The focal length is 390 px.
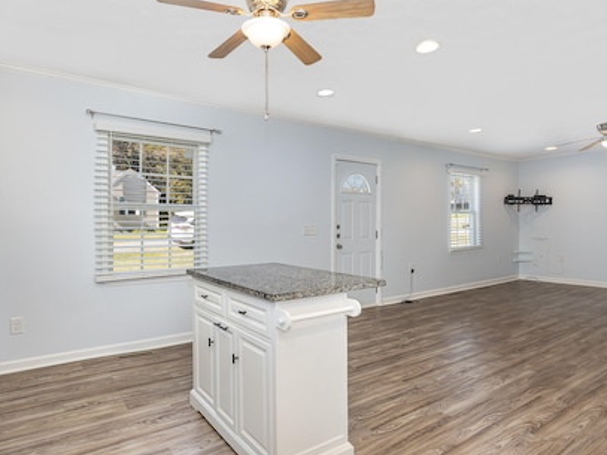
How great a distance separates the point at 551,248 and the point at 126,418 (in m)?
7.85

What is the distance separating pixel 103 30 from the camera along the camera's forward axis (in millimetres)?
2476

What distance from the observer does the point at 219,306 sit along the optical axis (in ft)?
7.09

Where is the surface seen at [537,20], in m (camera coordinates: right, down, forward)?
(1.43, -1.28, 2.51)

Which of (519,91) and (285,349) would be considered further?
(519,91)

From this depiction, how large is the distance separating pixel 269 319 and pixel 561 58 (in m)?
3.04

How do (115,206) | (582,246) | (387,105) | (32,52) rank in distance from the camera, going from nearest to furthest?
1. (32,52)
2. (115,206)
3. (387,105)
4. (582,246)

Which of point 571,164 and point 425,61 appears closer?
point 425,61

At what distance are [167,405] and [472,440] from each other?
73.3 inches

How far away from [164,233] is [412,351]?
2593 mm

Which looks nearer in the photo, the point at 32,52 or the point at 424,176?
the point at 32,52

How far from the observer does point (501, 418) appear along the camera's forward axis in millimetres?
2488

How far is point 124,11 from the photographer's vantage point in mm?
2270

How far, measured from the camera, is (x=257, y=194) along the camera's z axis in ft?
14.2

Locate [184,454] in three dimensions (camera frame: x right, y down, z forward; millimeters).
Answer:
(-636, 1197, 2026)

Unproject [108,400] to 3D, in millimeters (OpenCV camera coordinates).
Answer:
(-1336, 1178, 2578)

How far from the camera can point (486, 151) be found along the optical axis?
7.09m

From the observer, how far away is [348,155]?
5.26 metres

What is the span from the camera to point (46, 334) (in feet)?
10.2

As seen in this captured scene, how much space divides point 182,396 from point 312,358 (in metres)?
1.32

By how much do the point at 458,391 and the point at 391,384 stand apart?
0.46 meters

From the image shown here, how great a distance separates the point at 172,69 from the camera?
3108 mm

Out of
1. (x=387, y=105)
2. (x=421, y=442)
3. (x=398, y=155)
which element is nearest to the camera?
(x=421, y=442)
